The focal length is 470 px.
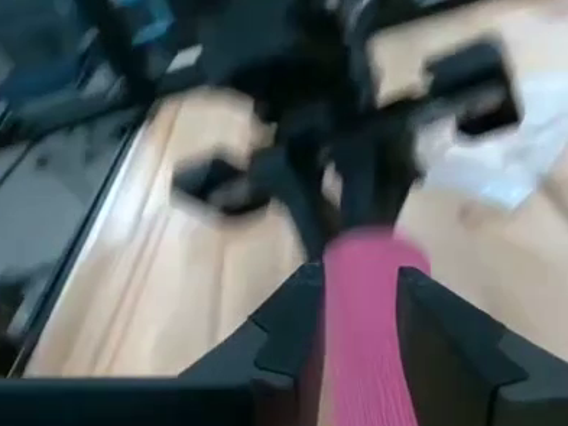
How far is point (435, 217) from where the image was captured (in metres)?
0.309

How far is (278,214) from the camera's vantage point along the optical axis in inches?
14.42

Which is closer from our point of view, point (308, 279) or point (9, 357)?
point (308, 279)

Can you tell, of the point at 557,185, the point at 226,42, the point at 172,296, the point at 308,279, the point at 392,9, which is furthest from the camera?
the point at 392,9

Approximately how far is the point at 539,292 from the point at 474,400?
206mm

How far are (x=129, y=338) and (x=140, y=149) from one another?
11.05 inches

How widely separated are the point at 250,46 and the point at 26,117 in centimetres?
63.9

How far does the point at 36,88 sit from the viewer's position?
2586mm

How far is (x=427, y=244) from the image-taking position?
0.292 m

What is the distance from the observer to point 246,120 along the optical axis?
1.699 feet

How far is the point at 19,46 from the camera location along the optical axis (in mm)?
2753

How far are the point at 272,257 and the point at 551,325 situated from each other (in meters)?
0.179

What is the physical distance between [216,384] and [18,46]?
3.254 m

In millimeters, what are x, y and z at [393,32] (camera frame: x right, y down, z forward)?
(140, -229, 579)

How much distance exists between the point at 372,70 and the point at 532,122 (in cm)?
18.4

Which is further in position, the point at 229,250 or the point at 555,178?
the point at 229,250

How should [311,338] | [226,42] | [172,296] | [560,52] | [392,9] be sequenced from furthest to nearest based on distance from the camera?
[392,9], [560,52], [172,296], [226,42], [311,338]

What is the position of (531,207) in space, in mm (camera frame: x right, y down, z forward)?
(157, -4, 287)

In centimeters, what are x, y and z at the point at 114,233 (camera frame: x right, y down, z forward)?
(-14.8, 1.8, 42.4)

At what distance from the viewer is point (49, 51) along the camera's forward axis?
9.045 feet

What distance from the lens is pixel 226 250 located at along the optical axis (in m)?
0.354

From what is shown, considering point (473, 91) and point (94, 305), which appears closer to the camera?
point (473, 91)

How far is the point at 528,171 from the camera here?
312mm
